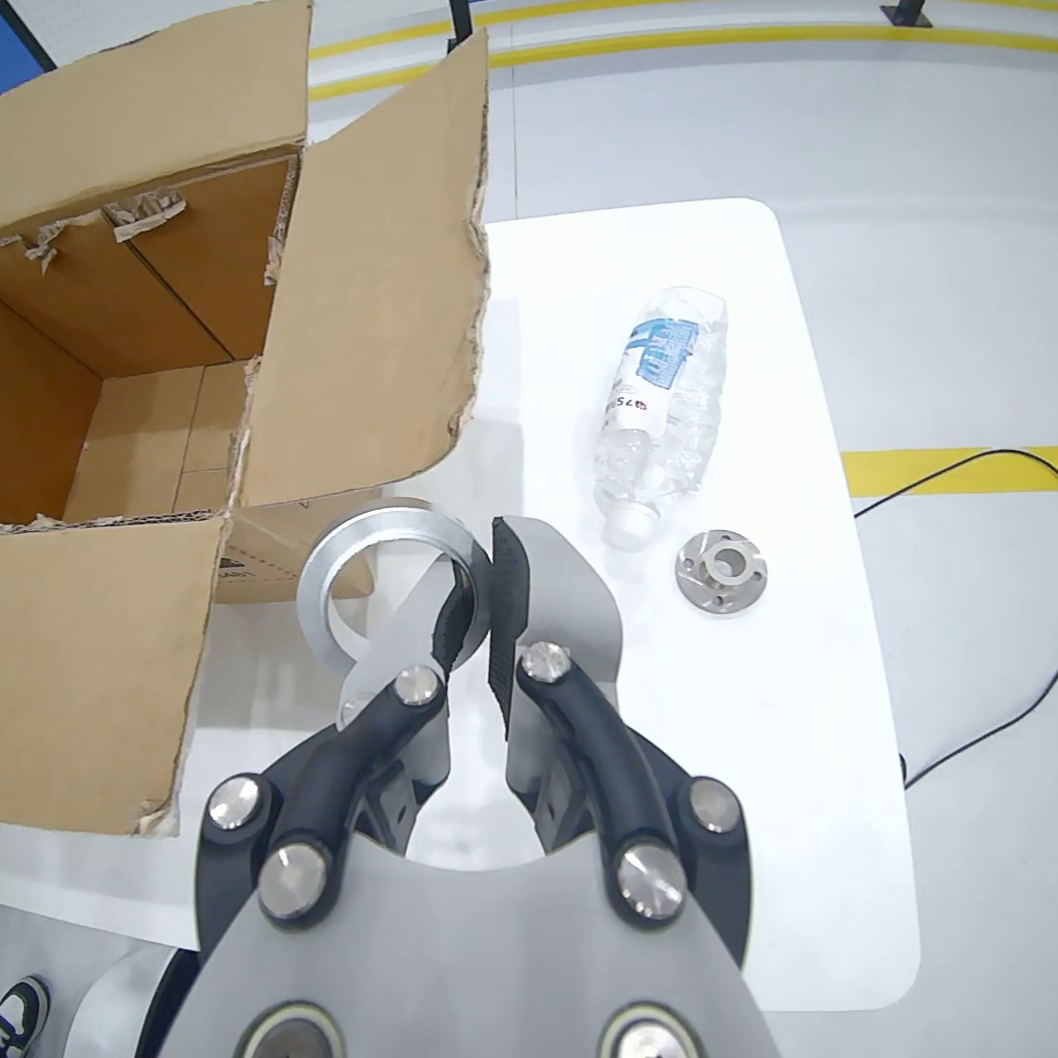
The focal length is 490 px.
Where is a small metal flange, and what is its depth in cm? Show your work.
Pixel: (718, 572)
Edge pixels: (689, 540), (752, 604)
Size in pixels = √((752 − 689)² + (604 − 540)²) = 90 px
Actual size ≈ 5.6 cm
Depth = focal length × actual size / size in pixels = 490 × 5.6 / 90 = 30.5 cm
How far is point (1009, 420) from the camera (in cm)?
95.5
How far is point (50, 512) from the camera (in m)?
0.40
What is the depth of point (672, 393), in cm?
31.9
